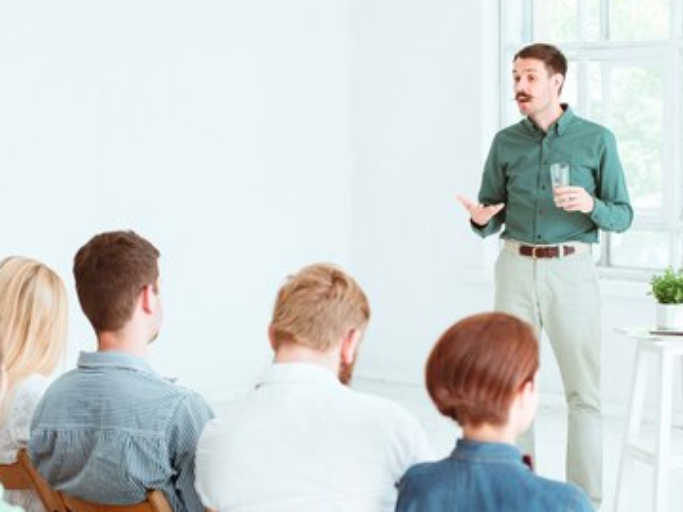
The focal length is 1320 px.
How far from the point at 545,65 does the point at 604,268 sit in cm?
226

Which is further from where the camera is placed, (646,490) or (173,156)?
(173,156)

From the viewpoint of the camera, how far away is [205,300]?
7.08m

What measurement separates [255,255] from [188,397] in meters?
4.53

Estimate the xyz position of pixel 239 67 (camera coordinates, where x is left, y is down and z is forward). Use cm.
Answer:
(55, -103, 717)

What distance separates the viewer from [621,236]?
268 inches

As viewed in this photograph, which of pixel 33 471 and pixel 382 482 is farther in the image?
pixel 33 471

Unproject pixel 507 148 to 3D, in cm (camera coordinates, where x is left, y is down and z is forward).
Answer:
(-64, -41, 508)

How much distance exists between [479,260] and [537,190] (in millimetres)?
2271

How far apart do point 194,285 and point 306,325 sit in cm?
455

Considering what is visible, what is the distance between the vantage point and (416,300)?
24.5 feet

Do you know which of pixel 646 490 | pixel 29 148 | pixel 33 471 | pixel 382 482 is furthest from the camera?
pixel 29 148

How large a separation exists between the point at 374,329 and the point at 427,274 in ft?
1.69

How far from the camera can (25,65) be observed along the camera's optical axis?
6164mm

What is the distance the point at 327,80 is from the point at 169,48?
115 cm

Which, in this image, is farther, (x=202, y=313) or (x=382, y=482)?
(x=202, y=313)

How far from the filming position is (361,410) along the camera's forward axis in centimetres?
243

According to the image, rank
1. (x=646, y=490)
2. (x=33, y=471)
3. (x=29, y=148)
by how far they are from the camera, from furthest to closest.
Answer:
(x=29, y=148)
(x=646, y=490)
(x=33, y=471)

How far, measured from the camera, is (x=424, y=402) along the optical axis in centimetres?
690

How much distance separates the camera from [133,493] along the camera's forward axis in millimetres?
2729

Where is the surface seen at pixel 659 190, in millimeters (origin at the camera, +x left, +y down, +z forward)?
(-1623, -334, 6702)

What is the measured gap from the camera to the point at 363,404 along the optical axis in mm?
2438

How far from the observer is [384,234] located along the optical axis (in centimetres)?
761
